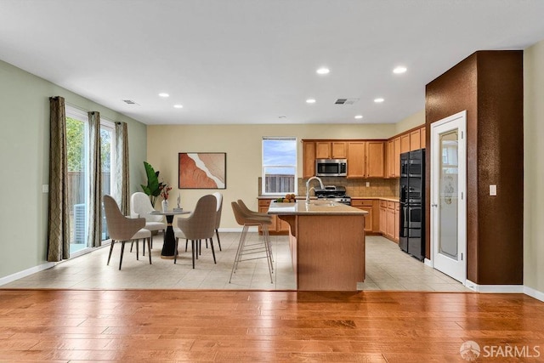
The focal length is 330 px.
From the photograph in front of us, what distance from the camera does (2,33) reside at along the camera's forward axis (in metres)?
3.12

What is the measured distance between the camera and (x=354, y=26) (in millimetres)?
2998

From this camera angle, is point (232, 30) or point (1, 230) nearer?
point (232, 30)

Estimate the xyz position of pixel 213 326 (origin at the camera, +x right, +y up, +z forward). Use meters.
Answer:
(-0.48, -1.20, 2.71)

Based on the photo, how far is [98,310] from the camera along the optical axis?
3033 millimetres

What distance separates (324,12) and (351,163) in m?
5.25

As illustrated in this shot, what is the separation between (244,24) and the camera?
295 centimetres

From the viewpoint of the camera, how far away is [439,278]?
4059 mm

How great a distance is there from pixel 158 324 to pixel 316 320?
134 centimetres

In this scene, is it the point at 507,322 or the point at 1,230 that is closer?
the point at 507,322

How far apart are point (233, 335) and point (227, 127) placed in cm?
606

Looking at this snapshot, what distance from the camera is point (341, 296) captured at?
11.2 ft

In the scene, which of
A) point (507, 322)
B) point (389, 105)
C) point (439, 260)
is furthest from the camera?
point (389, 105)

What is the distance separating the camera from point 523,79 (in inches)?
139

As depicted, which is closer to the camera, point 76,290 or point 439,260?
point 76,290

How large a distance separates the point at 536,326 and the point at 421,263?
2153 mm

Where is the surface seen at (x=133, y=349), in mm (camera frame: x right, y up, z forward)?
(-983, -1198, 2328)

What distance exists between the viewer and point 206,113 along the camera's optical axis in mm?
6727

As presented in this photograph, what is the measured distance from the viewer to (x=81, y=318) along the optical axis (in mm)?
2857

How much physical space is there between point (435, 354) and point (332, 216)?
1.60m

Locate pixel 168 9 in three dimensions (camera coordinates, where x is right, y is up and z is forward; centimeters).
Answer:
(-85, 142, 270)

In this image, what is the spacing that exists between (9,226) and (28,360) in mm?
2437

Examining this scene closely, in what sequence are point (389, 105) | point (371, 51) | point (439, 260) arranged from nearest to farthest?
point (371, 51) → point (439, 260) → point (389, 105)
